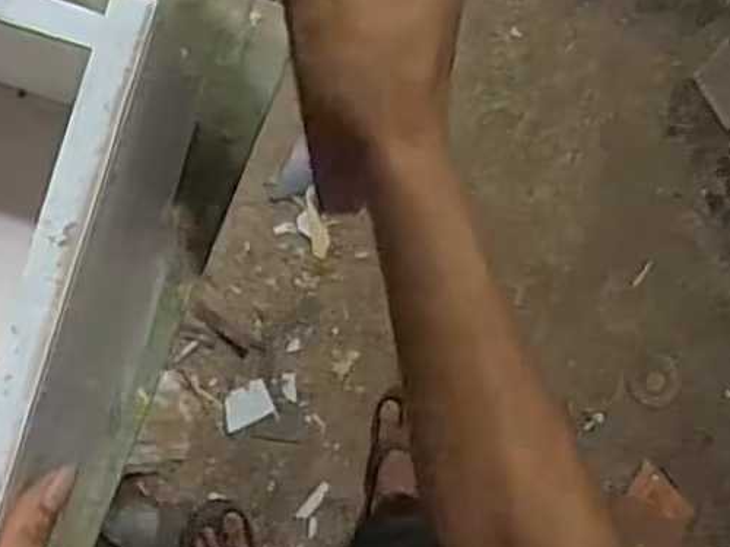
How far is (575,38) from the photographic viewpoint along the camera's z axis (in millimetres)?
1347

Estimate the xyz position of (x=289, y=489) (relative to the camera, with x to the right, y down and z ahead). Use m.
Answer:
(-0.117, 0.336, 1.335)

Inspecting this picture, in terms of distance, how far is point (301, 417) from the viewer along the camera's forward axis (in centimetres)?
134.2

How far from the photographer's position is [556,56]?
1.339m

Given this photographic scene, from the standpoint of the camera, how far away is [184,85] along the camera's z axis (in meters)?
0.511

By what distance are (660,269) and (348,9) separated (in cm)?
122.2

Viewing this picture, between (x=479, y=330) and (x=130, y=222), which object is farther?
(x=130, y=222)

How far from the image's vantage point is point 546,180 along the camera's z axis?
4.616 ft

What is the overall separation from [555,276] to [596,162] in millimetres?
202

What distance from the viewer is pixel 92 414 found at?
1.605 feet

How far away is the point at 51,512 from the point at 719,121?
128.4cm

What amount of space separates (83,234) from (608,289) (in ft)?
4.128

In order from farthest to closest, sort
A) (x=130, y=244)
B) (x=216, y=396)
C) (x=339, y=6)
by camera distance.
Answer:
(x=216, y=396) → (x=130, y=244) → (x=339, y=6)

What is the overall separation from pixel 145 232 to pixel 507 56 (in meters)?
0.984

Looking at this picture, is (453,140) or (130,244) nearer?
(130,244)

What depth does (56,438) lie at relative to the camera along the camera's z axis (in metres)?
0.484

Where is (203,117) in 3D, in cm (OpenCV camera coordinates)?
(-9.5, -9.2, 50.9)

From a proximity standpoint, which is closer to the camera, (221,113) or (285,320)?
(221,113)

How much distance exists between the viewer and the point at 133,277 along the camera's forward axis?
0.499 m

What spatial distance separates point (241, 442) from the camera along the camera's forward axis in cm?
133.1

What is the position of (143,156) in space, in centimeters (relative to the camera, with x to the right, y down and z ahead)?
(-12.9, -6.8, 50.8)

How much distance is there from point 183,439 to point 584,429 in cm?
64.4

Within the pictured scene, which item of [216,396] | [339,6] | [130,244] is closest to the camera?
[339,6]
